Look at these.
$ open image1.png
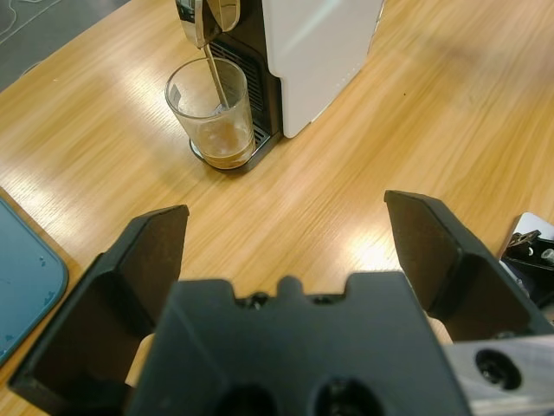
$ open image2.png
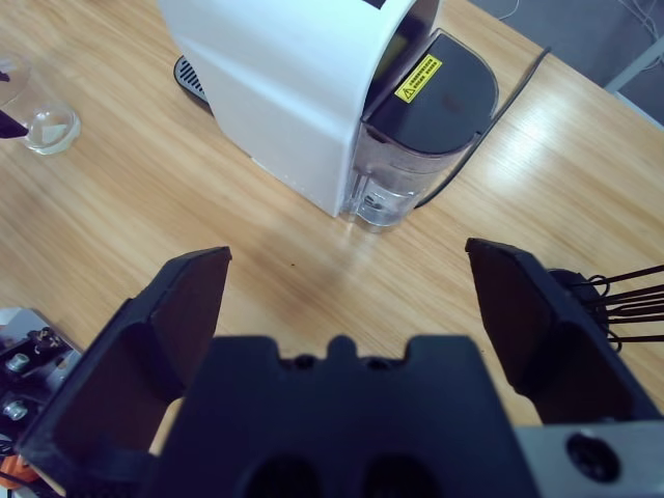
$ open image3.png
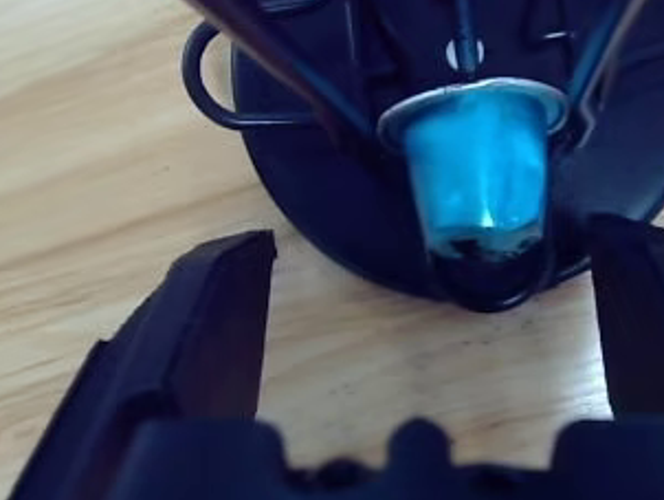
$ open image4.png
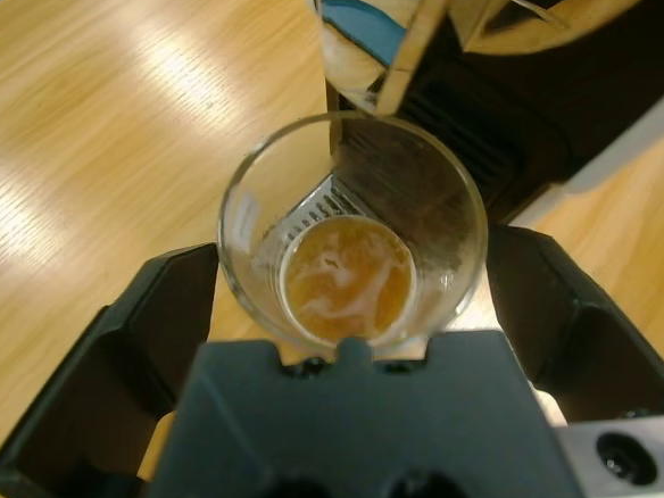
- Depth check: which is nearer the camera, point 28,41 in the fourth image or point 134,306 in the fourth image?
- point 134,306 in the fourth image
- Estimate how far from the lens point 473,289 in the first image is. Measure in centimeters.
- 7.4 cm
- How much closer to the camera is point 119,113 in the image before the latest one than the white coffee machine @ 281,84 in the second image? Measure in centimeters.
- 4.6 cm
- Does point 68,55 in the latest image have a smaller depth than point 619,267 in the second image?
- yes
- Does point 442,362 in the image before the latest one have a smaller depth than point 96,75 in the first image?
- yes
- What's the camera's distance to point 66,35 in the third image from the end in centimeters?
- 39.1 cm
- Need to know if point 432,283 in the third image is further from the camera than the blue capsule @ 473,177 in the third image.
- yes
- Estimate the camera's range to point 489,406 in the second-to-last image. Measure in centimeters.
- 15.0 cm
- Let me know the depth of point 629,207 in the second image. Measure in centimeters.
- 40.4 cm
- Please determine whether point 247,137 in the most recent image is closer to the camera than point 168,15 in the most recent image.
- yes
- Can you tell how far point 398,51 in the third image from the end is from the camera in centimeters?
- 21.8 cm
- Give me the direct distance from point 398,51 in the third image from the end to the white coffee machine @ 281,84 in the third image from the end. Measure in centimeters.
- 8.7 cm
